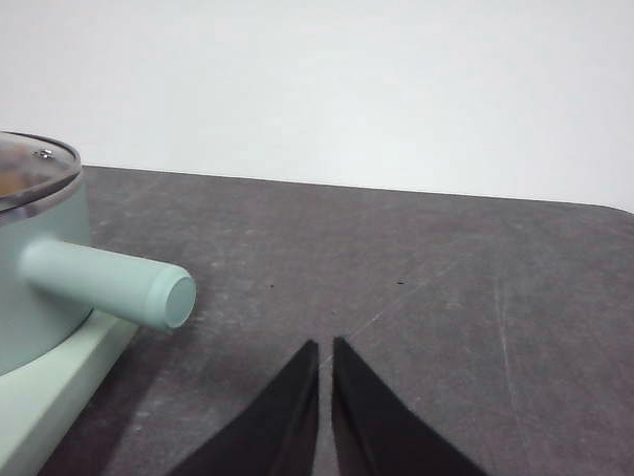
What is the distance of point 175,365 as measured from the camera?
343mm

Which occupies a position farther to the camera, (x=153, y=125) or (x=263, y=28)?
(x=153, y=125)

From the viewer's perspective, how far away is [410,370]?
1.157 ft

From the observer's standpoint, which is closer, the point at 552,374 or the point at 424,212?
the point at 552,374

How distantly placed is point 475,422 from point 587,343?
0.511 feet

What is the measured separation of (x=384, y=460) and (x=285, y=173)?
0.690 m

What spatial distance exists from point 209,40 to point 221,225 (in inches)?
11.05

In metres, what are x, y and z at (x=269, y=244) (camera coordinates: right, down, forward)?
(-0.053, 0.008, 0.534)

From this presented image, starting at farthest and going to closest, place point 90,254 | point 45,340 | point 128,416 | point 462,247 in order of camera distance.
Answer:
1. point 462,247
2. point 128,416
3. point 45,340
4. point 90,254

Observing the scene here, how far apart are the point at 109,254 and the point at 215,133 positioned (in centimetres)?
51.8

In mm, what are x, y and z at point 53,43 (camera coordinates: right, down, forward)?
(-374, -277, 683)

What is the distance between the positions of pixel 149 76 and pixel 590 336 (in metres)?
0.644

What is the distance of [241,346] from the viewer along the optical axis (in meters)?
0.367

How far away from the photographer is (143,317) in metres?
0.217

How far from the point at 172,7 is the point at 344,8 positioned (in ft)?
0.767

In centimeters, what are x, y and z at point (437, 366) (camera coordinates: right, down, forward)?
(9.2, 9.8, 35.9)

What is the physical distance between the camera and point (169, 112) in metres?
0.714

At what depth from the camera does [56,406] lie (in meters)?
0.237

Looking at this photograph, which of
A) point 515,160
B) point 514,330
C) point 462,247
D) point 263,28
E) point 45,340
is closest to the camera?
point 45,340

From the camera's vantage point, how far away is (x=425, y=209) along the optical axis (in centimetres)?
67.3

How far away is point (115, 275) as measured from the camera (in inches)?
8.72

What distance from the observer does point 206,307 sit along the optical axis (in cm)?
41.1

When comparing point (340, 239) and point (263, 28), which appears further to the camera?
point (263, 28)
